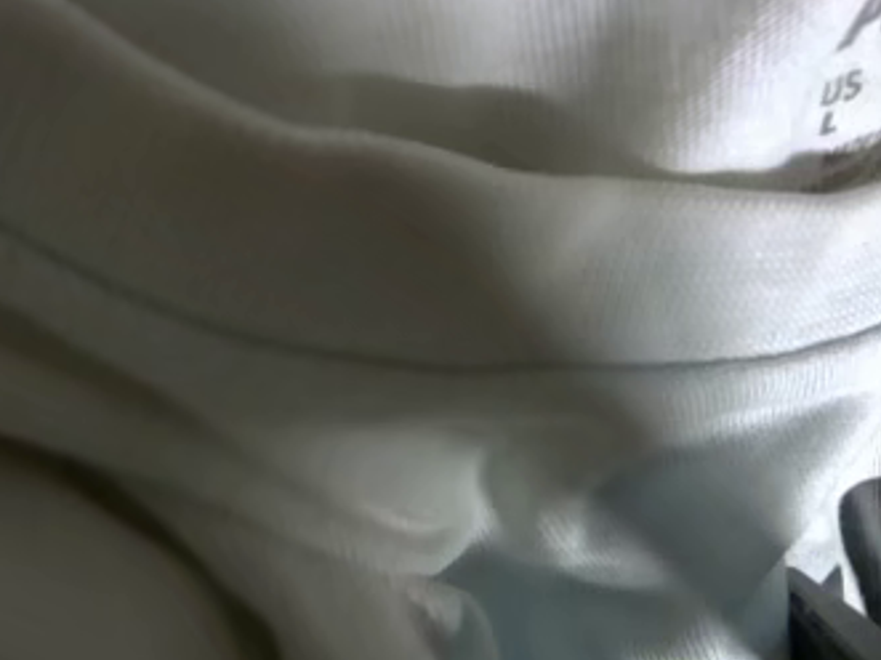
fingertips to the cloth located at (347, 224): 47mm
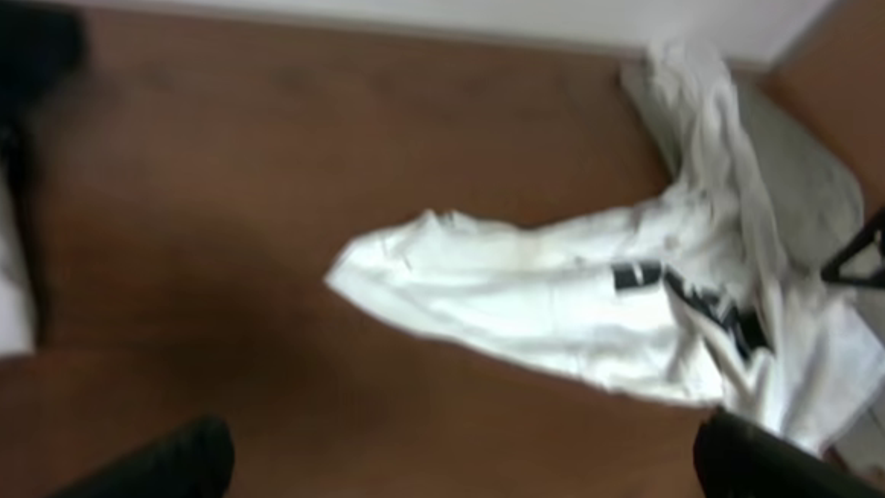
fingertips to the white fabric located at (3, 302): 272mm
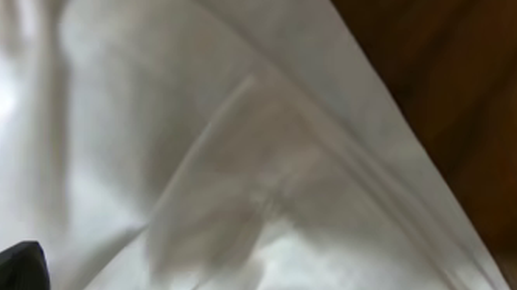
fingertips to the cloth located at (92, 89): 95mm
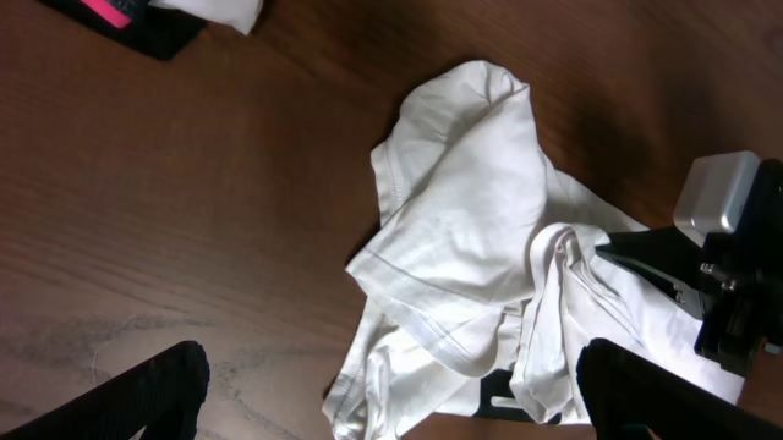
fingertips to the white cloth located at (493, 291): 228mm
